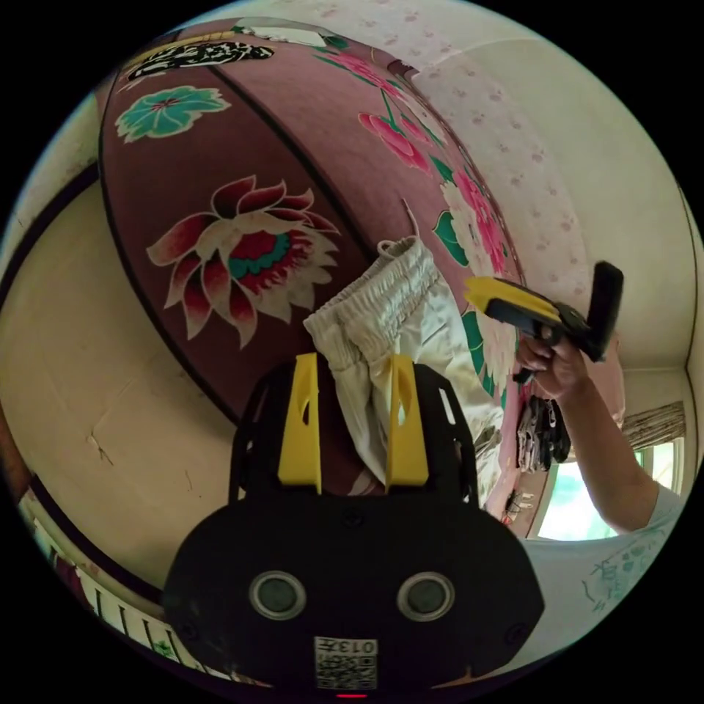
<question>What depth would a depth sensor at the camera report for the surface at <399, 529>?</question>
<answer>approx. 43 millimeters</answer>
<question>Give me the range from the camera to the surface at <332, 430>.</question>
<answer>approx. 189 millimeters</answer>
<question>Where along the depth axis is the surface at <347, 452>, counting from the camera?</question>
<answer>approx. 198 millimeters</answer>
<question>Does the gap between the lens and the surface at <265, 196> exceed 300 millimeters? (Y/N)</question>
<answer>N</answer>
<question>Find the depth of the surface at <309, 281>.</question>
<answer>approx. 177 millimeters</answer>
<question>how far away is the surface at <399, 529> from the surface at <479, 191></question>
<answer>approx. 1447 millimeters</answer>
<question>What is the distance between the camera and the surface at <493, 257>?</question>
<answer>approx. 679 millimeters</answer>
<question>Say the depth of the surface at <479, 191>.</question>
<answer>approx. 820 millimeters</answer>
